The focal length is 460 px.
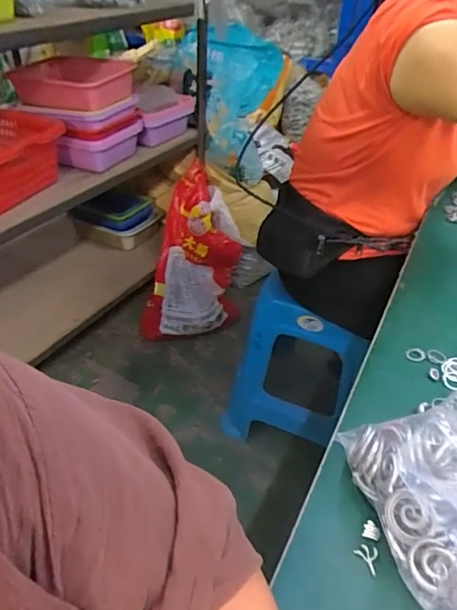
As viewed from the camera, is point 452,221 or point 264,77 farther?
point 264,77

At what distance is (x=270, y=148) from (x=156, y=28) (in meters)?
0.80

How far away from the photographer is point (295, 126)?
8.034ft

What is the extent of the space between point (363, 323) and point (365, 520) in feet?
1.77

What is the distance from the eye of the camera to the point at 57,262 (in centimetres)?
166.3

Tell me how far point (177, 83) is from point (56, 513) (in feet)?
4.81

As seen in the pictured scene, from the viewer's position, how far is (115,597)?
209 mm

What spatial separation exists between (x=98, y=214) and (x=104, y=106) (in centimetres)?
53.3

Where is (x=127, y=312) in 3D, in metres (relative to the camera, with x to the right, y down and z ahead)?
(-0.352, 0.026, 1.592)

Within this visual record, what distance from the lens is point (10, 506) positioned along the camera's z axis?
17.0 cm

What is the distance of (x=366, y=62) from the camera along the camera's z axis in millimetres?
688

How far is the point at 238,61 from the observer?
1504 mm

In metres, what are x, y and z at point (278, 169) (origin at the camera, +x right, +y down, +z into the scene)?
(0.188, -0.510, 1.720)

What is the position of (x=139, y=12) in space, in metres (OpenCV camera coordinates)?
(-0.202, -0.664, 1.040)

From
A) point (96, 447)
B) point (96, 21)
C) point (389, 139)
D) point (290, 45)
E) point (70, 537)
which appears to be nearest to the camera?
point (70, 537)

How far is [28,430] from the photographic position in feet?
0.59

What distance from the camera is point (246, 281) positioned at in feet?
5.75

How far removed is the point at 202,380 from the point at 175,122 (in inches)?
30.54

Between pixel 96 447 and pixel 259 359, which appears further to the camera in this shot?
pixel 259 359

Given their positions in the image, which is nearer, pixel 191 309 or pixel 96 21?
pixel 96 21

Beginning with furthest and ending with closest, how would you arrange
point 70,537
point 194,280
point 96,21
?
1. point 194,280
2. point 96,21
3. point 70,537

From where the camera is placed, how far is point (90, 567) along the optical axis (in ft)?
0.64

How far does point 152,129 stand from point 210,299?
0.57m
